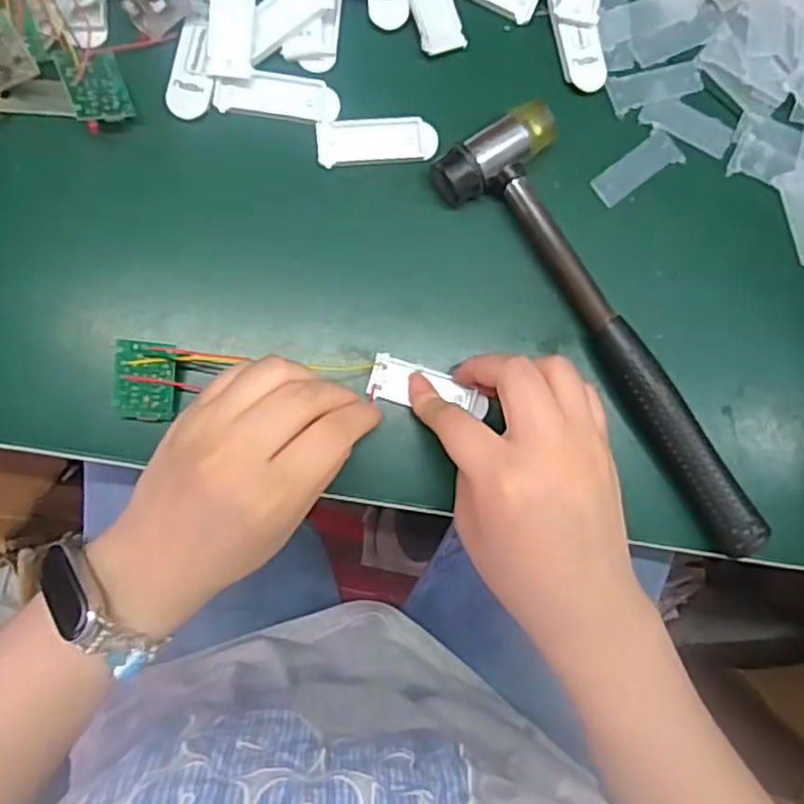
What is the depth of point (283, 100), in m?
0.319
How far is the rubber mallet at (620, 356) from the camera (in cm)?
32.1
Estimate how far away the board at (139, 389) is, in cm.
30.0
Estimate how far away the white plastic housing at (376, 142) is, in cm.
32.4
